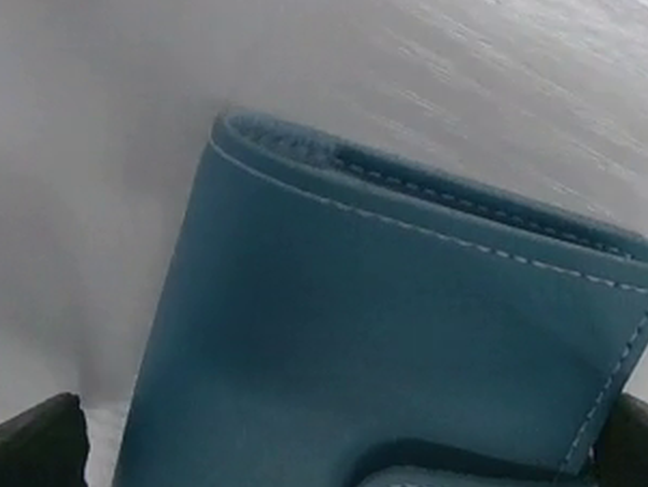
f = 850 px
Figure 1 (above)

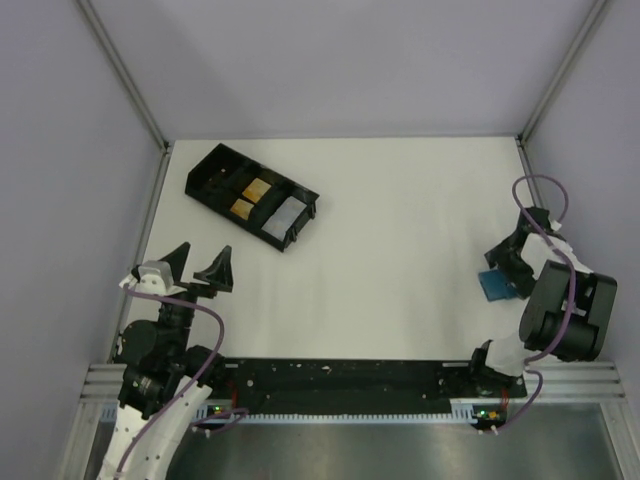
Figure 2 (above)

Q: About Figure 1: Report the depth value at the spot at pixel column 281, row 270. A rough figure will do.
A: 12 cm.
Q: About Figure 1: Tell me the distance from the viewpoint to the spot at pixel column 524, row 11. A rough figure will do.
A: 13 cm.
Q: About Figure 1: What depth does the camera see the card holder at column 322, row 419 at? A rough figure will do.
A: 13 cm.
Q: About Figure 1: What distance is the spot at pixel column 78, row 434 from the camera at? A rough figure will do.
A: 14 cm.
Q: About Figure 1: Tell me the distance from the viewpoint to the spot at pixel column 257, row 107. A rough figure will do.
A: 13 cm.
